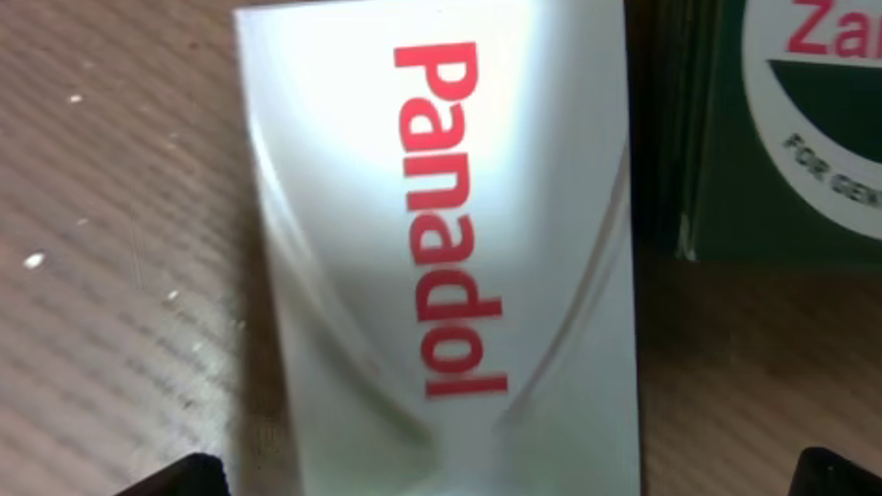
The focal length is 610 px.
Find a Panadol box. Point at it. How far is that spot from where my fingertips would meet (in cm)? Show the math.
Where the fingertips would meet: pixel (489, 484), depth: about 9.5 cm
Panadol box: pixel (439, 100), depth: about 8.1 cm
Forward = object depth - fingertip depth = 8.1 - 9.5 = -1.4 cm
Right of the fingertips: about -0.6 cm
Down from the fingertips: about -5.6 cm
Straight-line distance = sqrt(forward^2 + right^2 + down^2) = sqrt((-1.4)^2 + (-0.6)^2 + (-5.6)^2) = 5.8 cm
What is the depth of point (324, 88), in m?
0.080
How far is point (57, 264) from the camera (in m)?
0.105
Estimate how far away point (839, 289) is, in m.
0.114
